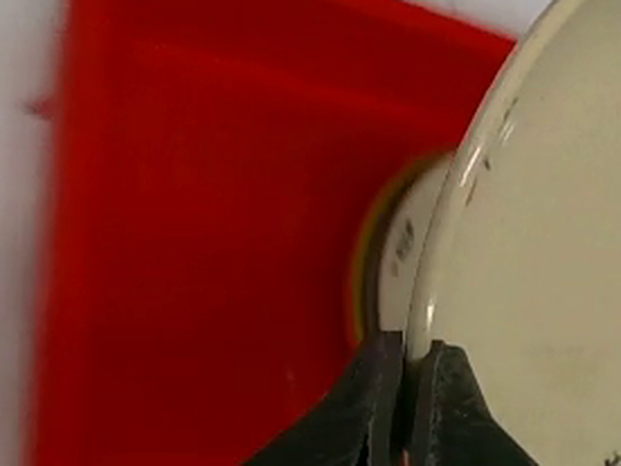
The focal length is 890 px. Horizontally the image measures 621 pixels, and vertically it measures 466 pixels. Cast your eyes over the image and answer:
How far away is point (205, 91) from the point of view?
38.6cm

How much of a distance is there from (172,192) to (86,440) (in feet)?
0.336

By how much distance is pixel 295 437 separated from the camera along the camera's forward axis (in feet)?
0.321

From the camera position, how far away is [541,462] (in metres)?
0.187

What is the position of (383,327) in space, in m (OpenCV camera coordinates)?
(0.032, 0.040, 0.375)

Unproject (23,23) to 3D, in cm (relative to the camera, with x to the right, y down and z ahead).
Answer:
(-10.5, -7.8, 35.2)

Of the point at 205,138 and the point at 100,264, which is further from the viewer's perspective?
the point at 205,138

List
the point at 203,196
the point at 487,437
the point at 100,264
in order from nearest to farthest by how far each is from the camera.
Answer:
the point at 487,437
the point at 100,264
the point at 203,196

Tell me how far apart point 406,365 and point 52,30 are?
0.893 ft

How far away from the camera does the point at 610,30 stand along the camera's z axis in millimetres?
165

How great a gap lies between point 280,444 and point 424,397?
0.073 ft

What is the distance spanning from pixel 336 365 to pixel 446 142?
0.131 m

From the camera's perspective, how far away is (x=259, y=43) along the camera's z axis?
0.376m

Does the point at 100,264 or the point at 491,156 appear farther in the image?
the point at 100,264

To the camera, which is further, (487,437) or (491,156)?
(491,156)

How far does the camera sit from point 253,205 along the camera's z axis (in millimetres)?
394

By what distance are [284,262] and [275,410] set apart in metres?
0.065

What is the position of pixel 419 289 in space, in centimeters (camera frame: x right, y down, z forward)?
(1.8, 0.9, 14.1)

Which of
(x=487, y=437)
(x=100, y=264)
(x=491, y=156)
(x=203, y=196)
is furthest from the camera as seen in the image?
(x=203, y=196)

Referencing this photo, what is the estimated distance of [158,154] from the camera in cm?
37.3

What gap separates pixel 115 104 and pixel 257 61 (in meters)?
0.065

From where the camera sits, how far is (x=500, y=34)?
15.06 inches

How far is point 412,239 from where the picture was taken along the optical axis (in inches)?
15.42
